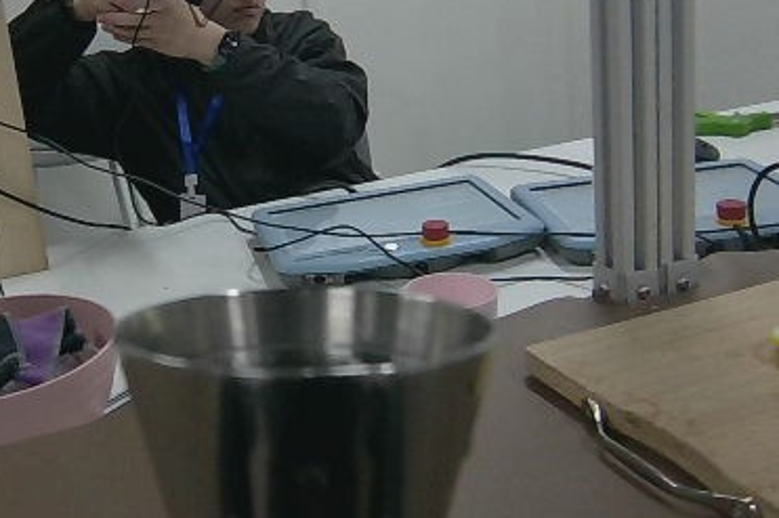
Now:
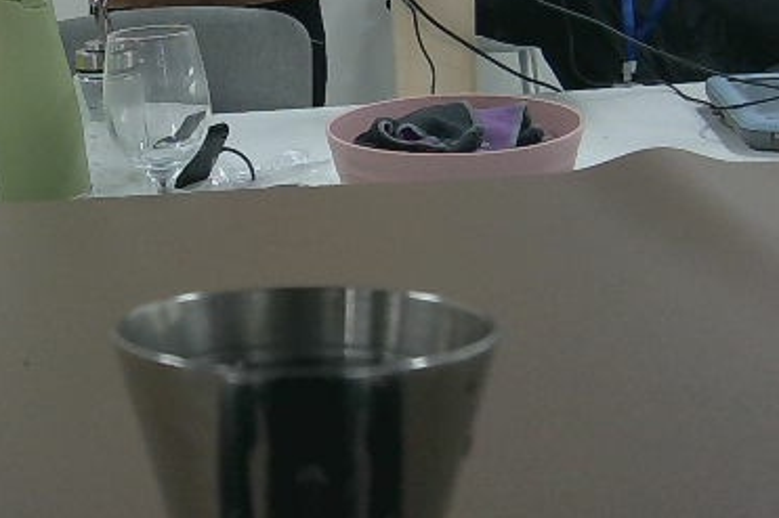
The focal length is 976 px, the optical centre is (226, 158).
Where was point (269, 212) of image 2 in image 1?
out of view
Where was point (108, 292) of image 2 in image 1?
out of view
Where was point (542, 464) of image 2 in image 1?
out of view
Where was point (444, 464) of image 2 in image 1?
on the gripper
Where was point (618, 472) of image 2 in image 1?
out of view
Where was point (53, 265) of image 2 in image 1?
out of view
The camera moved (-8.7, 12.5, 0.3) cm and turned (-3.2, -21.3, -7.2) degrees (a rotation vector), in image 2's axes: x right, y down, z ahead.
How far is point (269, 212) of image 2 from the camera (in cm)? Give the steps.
Same point in image 1: out of view, so can't triangulate
Estimated depth ≈ 56.7 cm
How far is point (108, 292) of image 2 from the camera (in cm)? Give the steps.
Same point in image 1: out of view, so can't triangulate
Estimated depth ≈ 47.3 cm
